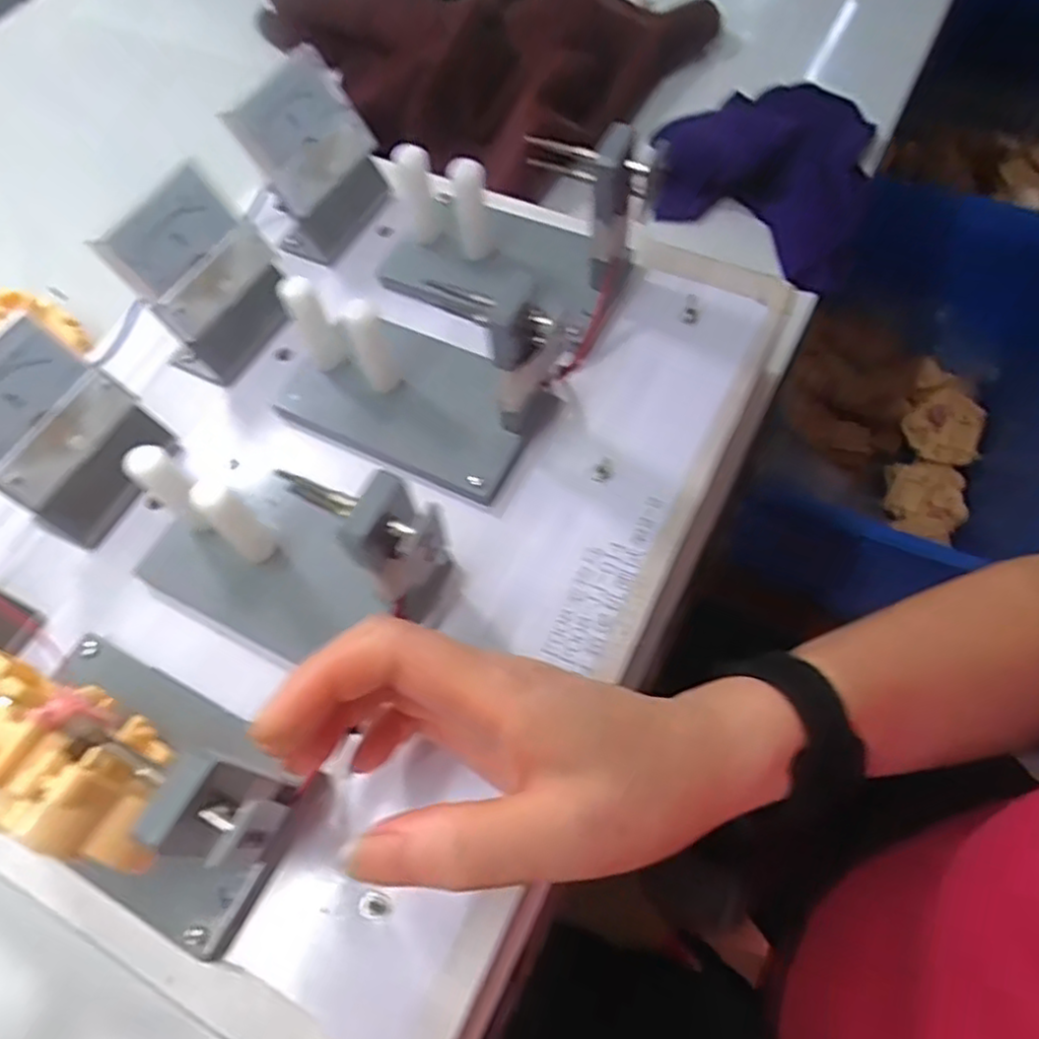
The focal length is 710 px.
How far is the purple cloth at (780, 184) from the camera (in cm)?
52.1
